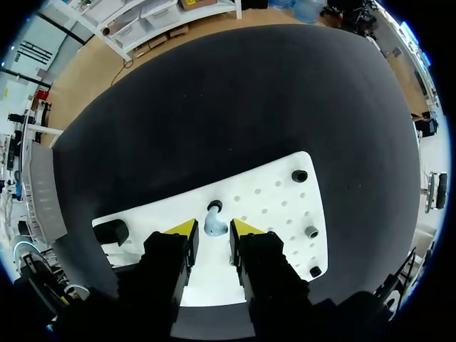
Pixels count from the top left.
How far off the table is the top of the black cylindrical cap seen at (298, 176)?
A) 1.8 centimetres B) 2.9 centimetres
A
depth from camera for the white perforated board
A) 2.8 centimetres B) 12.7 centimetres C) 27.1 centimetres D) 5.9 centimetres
B
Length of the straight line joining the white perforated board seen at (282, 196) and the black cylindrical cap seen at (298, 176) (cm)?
2.4 centimetres
